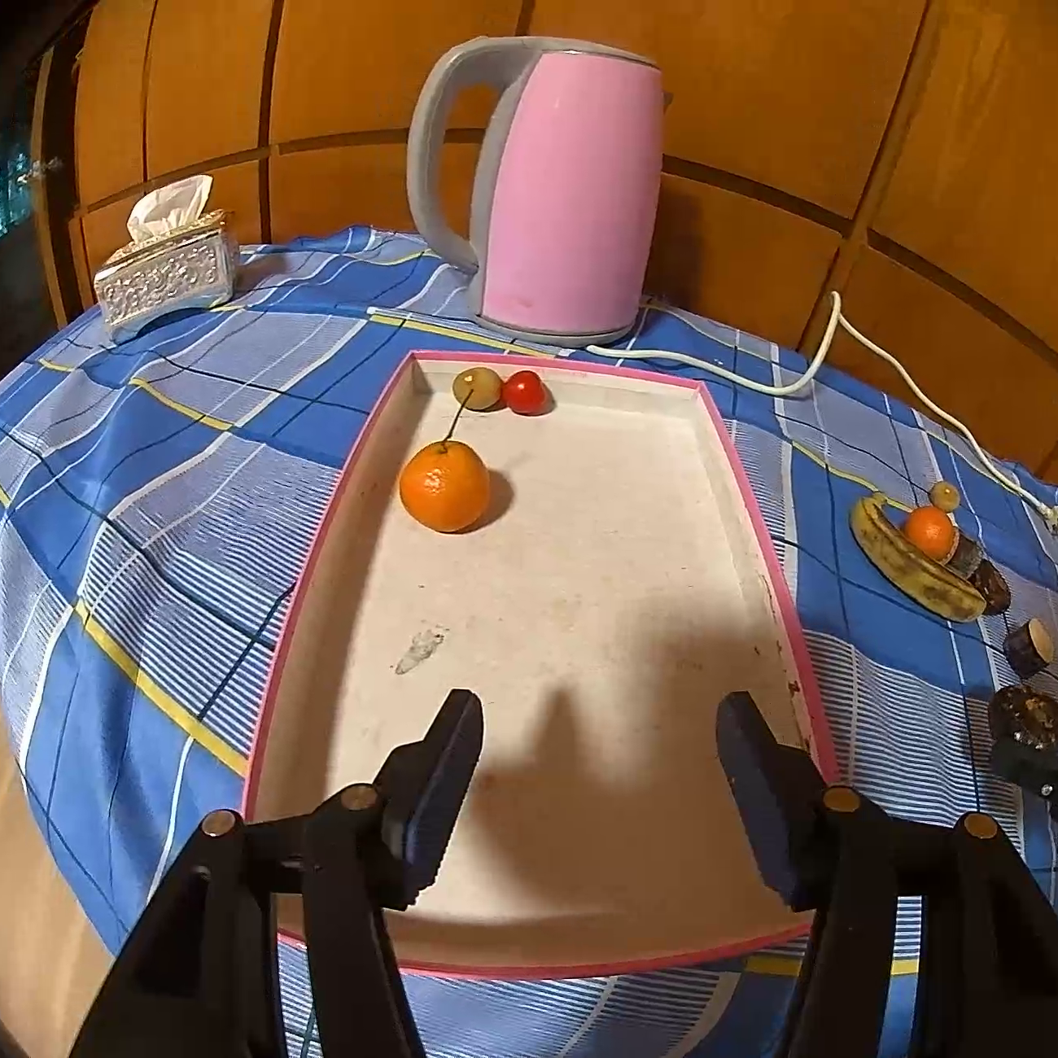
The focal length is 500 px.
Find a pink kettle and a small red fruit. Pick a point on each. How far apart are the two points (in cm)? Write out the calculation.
Pink kettle: at (568, 194), depth ~ 26.4 cm
Small red fruit: at (524, 391), depth ~ 27.7 cm
Gap in the image plane ~ 14.6 cm
Depth gap = 27.7 - 26.4 = 1.3 cm
Straight-line distance = sqrt(gap in the image plane**2 + depth gap**2) = sqrt(14.6**2 + 1.3**2) = 14.7 cm
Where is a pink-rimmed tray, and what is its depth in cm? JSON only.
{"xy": [629, 543], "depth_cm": 23.7}
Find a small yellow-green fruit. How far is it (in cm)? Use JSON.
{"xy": [478, 386], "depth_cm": 27.1}
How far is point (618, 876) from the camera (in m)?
0.142
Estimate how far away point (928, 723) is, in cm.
20.4
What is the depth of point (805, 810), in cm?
7.3
